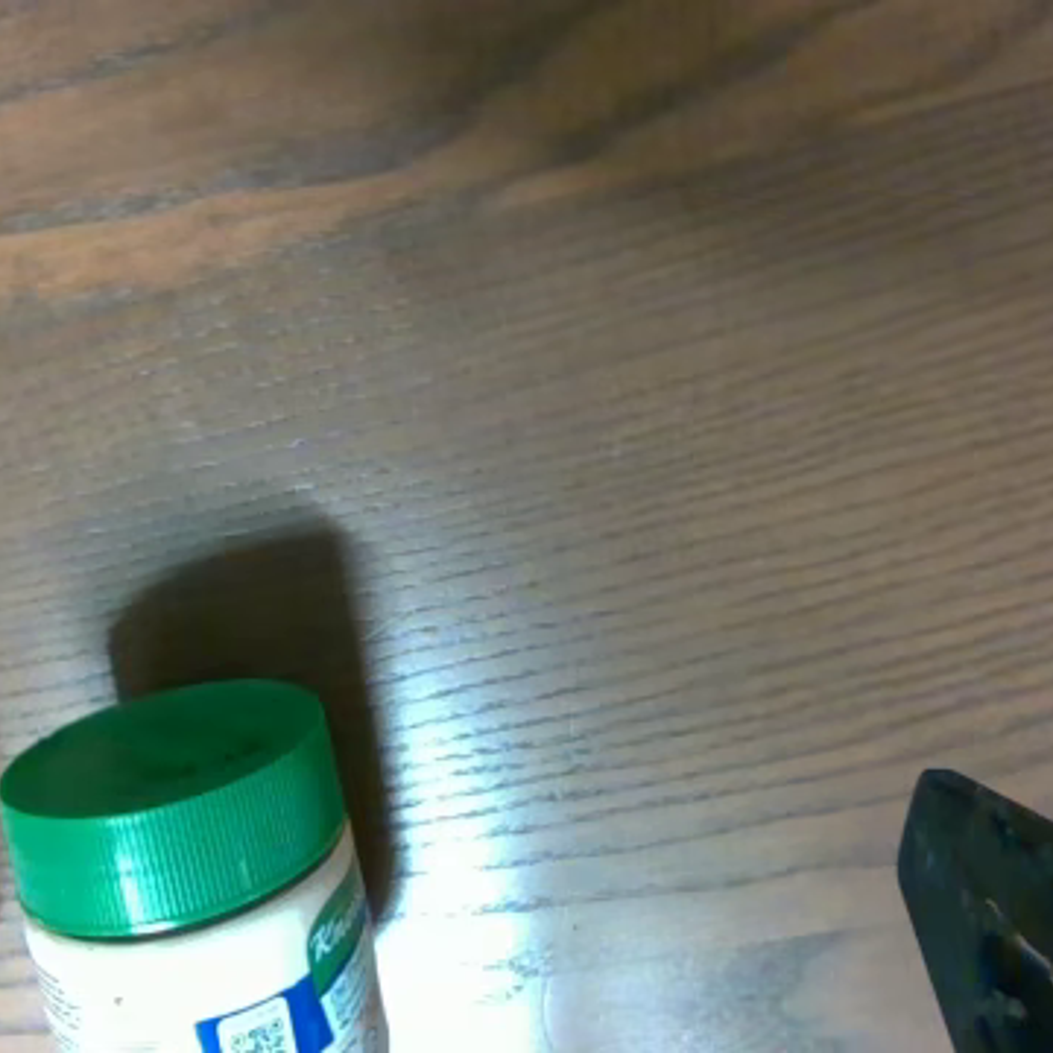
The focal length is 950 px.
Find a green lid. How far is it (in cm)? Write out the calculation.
Pixel: (174, 814)
Edge pixels: (11, 843), (335, 776)
Size in pixels = sqrt((335 - 11)^2 + (843 - 776)^2) = 331 px
Physical size ≈ 5.9 cm
Distance from the camera = focal length * physical size / size in pixels = 950 * 5.9 / 331 = 16.9 cm
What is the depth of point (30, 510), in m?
0.219
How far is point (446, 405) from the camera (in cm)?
20.8
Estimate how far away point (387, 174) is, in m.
0.200
